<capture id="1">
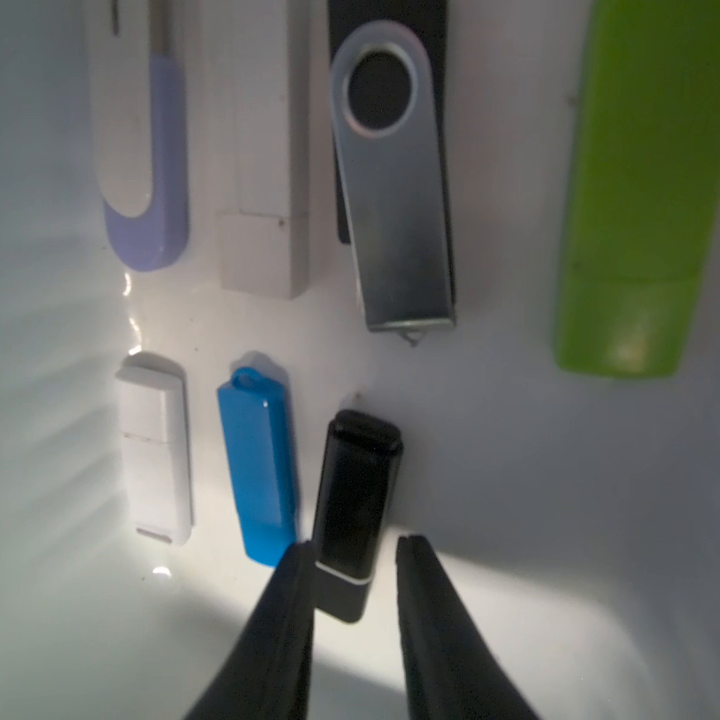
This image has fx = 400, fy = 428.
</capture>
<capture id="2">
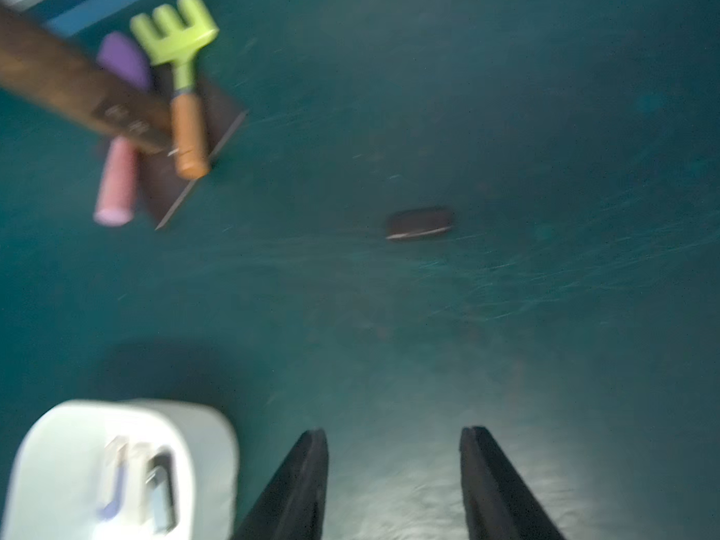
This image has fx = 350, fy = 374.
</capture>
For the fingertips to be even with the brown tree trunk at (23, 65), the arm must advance 21.7 cm.
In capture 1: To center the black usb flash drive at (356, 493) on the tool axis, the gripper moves 0.1 cm to the right and 1.8 cm up.
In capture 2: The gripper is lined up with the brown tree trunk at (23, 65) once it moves 26.3 cm to the left and 9.3 cm up.
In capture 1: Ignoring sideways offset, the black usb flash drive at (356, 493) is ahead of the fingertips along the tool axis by 0.6 cm.
